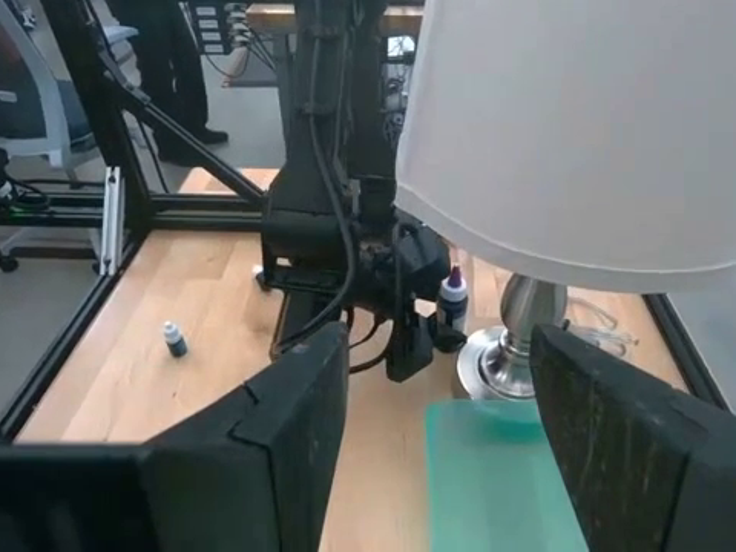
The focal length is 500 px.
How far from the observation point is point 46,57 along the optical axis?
157.9 centimetres

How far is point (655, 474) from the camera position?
6.2 cm

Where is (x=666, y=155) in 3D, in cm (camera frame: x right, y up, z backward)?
(14.6, 5.9, -23.4)

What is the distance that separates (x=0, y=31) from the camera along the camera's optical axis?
1.529 m

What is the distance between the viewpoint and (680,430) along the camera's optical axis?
0.199 ft

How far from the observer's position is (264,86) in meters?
3.200

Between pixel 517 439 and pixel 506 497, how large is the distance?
0.206 feet

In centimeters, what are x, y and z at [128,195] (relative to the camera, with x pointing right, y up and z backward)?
(-35.0, 11.8, -73.3)

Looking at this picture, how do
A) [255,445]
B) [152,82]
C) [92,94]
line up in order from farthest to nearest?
[152,82], [92,94], [255,445]

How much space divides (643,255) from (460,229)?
3.94 inches

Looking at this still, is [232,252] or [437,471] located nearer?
[437,471]

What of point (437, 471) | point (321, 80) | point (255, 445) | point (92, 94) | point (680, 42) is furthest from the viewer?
point (92, 94)

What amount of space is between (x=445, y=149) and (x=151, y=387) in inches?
17.58

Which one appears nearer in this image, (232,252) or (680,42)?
(680,42)

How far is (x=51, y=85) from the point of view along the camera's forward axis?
161.2 cm

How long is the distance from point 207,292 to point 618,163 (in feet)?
1.835

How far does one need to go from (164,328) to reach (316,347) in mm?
537

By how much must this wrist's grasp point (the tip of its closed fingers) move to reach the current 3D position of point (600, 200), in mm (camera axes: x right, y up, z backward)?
(106, 57, -142)

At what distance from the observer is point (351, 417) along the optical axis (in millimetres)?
525

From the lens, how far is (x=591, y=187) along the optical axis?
24.9 centimetres

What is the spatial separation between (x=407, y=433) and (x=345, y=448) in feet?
0.212

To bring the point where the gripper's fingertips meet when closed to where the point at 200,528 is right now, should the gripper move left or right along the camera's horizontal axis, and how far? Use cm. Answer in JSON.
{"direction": "left", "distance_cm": 3.1}

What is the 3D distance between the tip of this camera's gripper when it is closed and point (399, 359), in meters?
0.386

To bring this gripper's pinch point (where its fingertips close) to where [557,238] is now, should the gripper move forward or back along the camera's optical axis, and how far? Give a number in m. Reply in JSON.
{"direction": "forward", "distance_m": 0.156}

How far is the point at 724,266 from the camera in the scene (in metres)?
0.262

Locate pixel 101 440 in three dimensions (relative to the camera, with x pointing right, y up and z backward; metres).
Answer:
(-0.271, -0.168, -0.511)

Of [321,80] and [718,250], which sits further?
[321,80]
